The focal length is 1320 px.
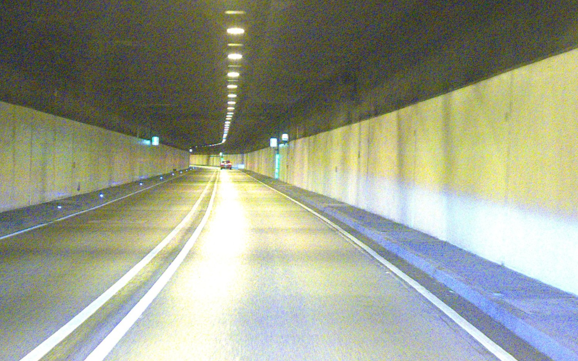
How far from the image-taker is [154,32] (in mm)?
35707

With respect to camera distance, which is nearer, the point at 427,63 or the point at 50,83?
the point at 427,63

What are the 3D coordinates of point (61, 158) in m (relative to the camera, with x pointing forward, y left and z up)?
(41.06, 7.09, 0.70)

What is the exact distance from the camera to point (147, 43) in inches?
1534

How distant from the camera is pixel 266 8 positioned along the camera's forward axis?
1101 inches

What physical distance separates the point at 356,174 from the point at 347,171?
362 centimetres

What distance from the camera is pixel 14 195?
32.8 m

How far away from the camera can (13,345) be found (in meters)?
10.9

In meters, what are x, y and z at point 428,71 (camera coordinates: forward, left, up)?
(27.64, -2.94, 2.27)

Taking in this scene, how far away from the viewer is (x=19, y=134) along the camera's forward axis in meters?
33.4

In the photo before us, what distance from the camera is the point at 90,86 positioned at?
159 feet

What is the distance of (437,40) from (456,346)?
53.1 ft

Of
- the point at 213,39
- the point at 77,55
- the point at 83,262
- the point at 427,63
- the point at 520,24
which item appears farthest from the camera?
the point at 77,55

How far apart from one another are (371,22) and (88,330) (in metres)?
21.4

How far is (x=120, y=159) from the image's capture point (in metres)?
62.3

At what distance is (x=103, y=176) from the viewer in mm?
54199

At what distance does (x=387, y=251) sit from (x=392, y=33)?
13916 mm

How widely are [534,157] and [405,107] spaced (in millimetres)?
15435

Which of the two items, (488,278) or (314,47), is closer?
(488,278)

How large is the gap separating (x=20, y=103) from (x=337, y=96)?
24.5m

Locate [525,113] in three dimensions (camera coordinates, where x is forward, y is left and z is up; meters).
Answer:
(17.28, -3.12, 0.88)

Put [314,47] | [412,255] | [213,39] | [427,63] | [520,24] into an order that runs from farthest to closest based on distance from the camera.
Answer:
1. [314,47]
2. [213,39]
3. [427,63]
4. [412,255]
5. [520,24]

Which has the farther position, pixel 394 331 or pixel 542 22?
pixel 542 22
